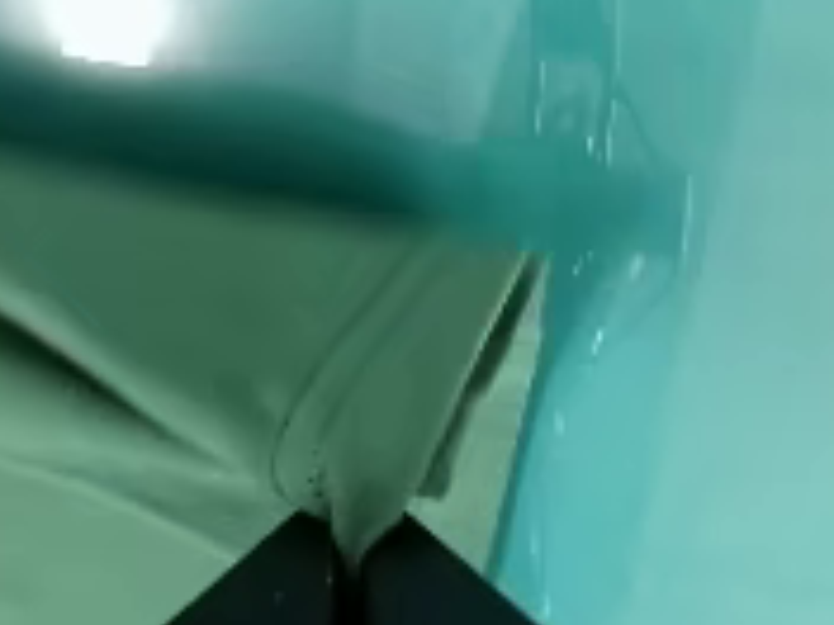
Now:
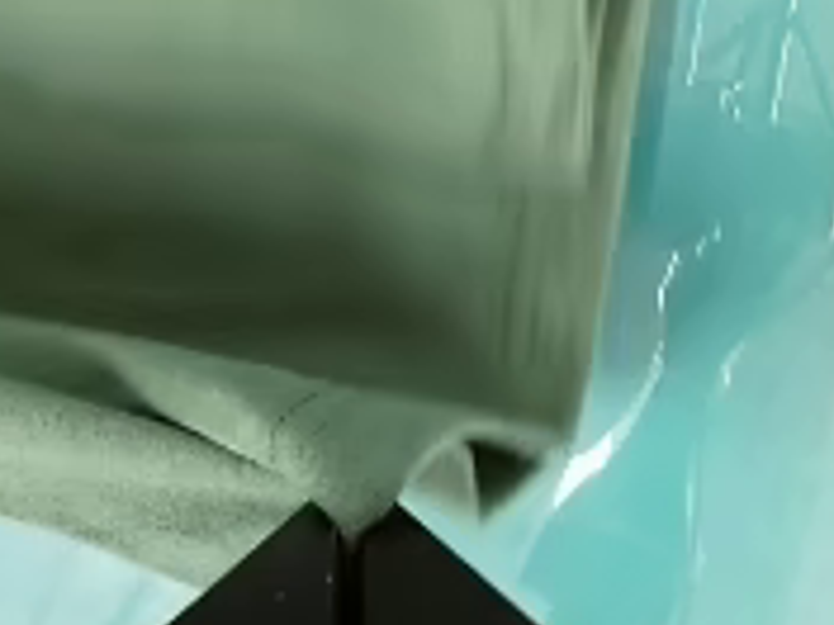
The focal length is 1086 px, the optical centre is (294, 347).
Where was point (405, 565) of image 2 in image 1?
on the gripper
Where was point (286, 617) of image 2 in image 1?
on the gripper
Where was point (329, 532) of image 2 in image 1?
on the gripper
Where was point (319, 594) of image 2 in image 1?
on the gripper
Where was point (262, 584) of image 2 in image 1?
on the gripper
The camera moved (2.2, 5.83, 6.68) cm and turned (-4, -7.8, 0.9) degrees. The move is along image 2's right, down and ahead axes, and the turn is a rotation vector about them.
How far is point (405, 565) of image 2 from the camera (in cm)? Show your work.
Same point in image 1: it moves with the camera, so can't triangulate
Depth ≈ 13.4 cm
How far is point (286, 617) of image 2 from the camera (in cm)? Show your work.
Same point in image 1: it moves with the camera, so can't triangulate
Depth ≈ 12.0 cm
